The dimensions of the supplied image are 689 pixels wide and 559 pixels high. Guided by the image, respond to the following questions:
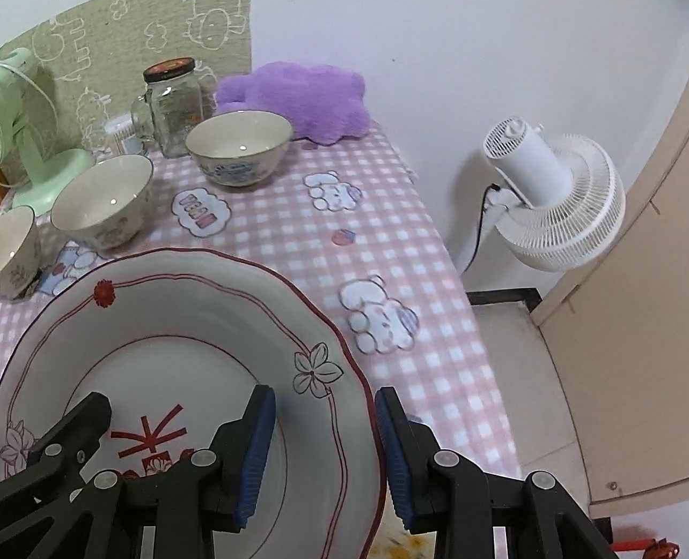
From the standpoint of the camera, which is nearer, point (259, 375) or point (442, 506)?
point (442, 506)

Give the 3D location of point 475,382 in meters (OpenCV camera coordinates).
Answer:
(0.115, 0.087, 0.261)

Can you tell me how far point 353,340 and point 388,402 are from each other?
16.7cm

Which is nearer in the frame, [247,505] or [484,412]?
[247,505]

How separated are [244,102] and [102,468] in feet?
1.554

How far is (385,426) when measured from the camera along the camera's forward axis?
0.324 feet

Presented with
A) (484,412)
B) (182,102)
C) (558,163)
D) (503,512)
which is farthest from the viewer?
(558,163)

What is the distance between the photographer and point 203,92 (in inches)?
17.39

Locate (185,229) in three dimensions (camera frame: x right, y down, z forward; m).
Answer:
(-0.173, -0.059, 0.332)

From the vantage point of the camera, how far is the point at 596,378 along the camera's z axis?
880 mm

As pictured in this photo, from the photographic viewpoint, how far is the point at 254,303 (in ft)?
0.435

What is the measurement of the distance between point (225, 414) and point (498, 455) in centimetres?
22.2

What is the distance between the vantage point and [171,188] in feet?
1.226

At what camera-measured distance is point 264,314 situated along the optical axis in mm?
130

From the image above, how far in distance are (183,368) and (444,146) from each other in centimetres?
64.8

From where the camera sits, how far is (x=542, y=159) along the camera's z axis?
1.445 feet

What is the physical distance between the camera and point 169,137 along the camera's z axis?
385 mm

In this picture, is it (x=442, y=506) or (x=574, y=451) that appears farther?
(x=574, y=451)

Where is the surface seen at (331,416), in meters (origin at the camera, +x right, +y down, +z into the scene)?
(-0.004, 0.047, 0.108)

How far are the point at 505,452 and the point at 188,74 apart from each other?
0.544 meters

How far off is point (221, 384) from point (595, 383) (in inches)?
49.39

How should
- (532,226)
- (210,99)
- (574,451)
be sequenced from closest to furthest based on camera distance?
(210,99) → (532,226) → (574,451)

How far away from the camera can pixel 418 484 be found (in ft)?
0.227
